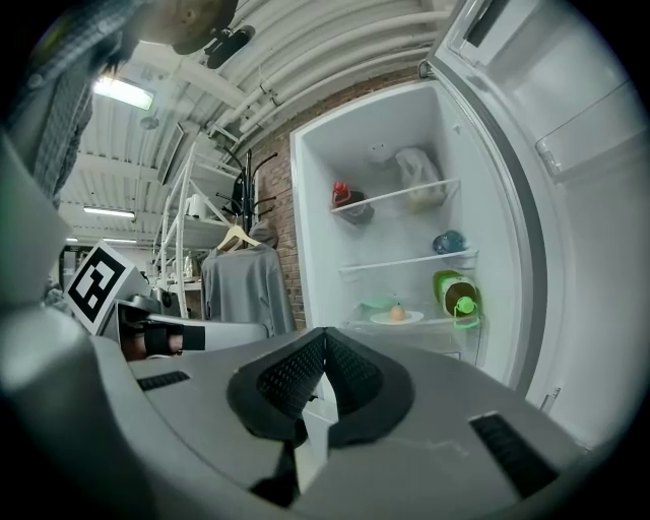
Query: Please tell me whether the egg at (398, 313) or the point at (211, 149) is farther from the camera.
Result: The point at (211, 149).
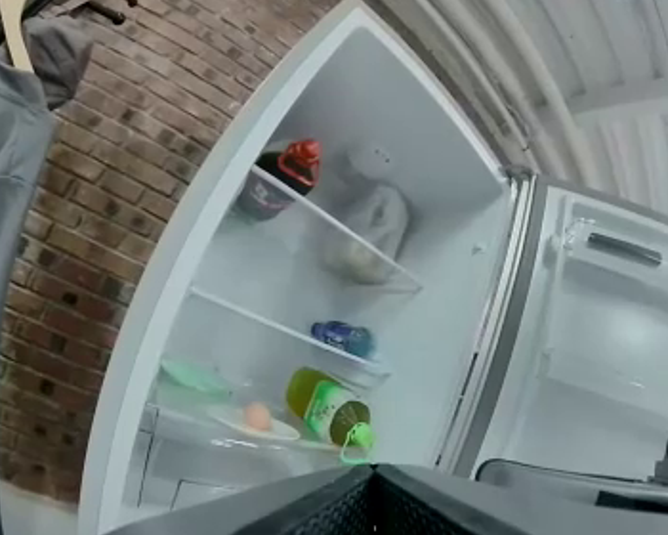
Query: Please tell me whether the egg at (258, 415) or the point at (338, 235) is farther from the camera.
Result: The point at (338, 235).
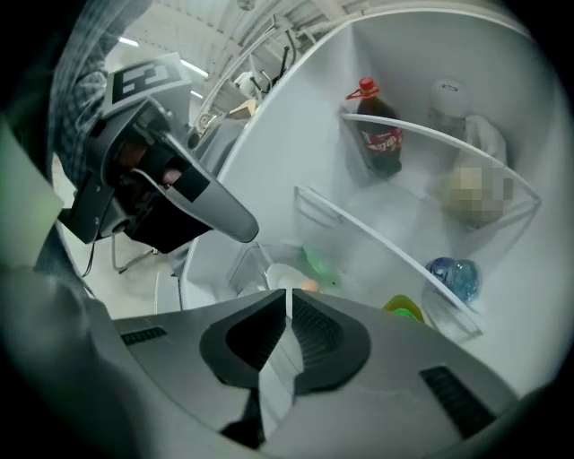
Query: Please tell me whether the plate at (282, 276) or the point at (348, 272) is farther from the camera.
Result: The point at (348, 272).
